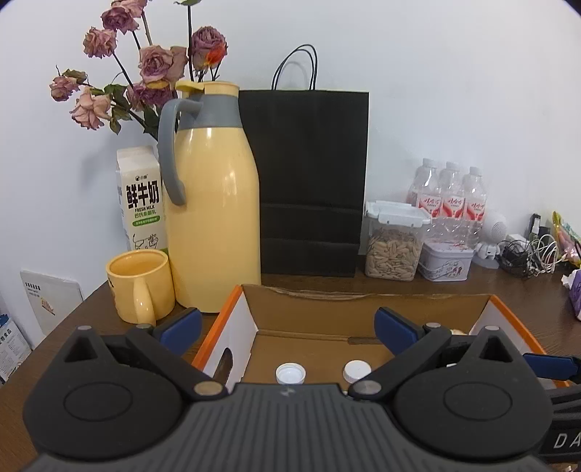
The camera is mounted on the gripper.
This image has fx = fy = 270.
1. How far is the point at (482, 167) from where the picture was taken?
About 51.1 centimetres.
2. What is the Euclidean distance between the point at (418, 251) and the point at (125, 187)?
About 51.5 centimetres.
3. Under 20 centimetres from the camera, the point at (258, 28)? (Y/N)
N.
